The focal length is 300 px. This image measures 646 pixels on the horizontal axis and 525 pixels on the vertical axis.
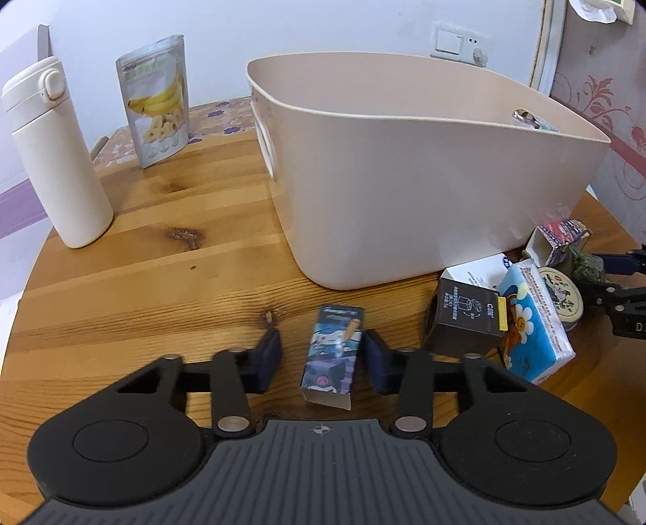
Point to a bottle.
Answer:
(53,153)

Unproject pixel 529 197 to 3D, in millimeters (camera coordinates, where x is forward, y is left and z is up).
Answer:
(156, -134, 43)

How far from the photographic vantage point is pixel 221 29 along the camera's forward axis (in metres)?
0.400

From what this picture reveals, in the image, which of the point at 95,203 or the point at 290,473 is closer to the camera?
the point at 290,473

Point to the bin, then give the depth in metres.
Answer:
(403, 170), 0.118 metres

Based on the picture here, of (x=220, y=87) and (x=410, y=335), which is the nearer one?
(x=410, y=335)

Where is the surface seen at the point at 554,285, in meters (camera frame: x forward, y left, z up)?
(0.172, -0.172, -0.016)

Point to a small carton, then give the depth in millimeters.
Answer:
[331, 355], 130 millimeters

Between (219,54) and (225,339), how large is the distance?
0.526 m

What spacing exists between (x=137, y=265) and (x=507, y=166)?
0.867ft

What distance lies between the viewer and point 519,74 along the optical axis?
59.4 centimetres

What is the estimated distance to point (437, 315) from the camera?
0.486 feet

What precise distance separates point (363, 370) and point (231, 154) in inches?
11.55

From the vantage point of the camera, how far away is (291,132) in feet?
0.374

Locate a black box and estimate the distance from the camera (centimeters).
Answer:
(464,318), 14.5 centimeters

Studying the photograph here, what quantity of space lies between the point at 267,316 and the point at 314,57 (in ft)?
0.775

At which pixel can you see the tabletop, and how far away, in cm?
(161, 275), 20.5 cm

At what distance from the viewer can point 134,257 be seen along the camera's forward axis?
0.217 metres

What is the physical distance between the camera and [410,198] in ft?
0.434

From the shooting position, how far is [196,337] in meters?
0.171

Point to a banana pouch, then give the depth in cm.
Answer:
[155, 101], 28.5 cm

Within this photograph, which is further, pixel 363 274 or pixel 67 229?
pixel 67 229

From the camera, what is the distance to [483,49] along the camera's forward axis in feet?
1.738
